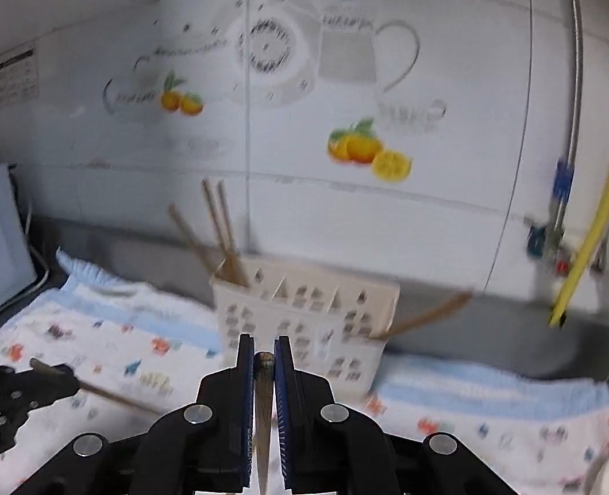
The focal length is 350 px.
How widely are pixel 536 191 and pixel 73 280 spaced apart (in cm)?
75.9

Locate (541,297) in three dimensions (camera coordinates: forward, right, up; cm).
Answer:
(41.0, 33.4, -6.5)

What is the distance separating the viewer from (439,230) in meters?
0.414

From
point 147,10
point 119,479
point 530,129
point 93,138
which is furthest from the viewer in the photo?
point 93,138

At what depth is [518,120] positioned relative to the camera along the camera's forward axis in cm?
33.2

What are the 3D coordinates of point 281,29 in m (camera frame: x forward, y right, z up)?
(0.351, -0.019, 0.251)

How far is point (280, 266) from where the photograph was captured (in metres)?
0.405

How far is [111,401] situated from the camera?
1.164 feet

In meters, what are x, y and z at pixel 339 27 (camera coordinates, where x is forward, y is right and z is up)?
(0.337, 0.046, 0.242)

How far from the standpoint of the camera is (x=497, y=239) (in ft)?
1.304

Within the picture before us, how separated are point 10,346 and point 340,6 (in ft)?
2.144

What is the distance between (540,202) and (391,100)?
219mm

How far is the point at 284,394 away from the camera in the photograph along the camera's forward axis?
0.298ft

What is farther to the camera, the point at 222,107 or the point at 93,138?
the point at 93,138

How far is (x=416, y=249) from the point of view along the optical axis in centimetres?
43.1

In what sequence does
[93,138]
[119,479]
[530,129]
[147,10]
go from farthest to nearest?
[93,138], [147,10], [530,129], [119,479]

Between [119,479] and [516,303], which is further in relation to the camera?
[516,303]

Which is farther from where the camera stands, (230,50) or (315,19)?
(230,50)

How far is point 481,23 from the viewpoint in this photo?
29.6 cm

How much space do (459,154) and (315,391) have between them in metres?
0.358

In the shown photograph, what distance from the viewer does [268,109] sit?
1.306ft

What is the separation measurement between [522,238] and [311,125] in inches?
11.68

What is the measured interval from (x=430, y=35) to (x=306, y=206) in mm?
258
